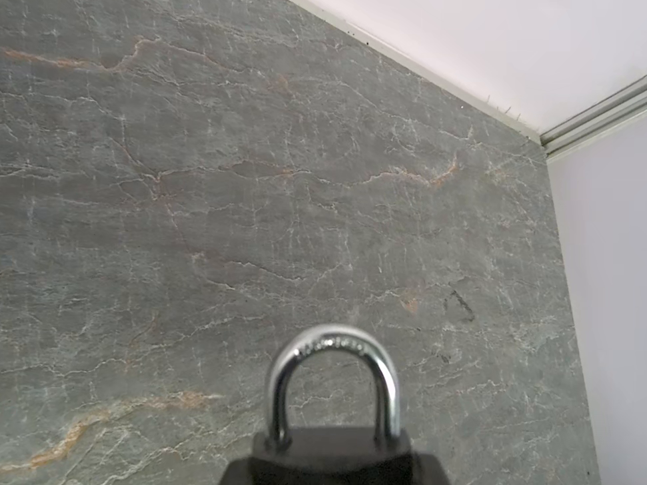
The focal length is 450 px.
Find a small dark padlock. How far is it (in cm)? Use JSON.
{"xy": [330, 475], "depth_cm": 8.4}
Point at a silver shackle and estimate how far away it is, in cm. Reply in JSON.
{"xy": [330, 336], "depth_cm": 8.6}
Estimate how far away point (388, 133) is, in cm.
53.7
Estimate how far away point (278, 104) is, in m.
0.458
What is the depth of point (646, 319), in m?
0.585
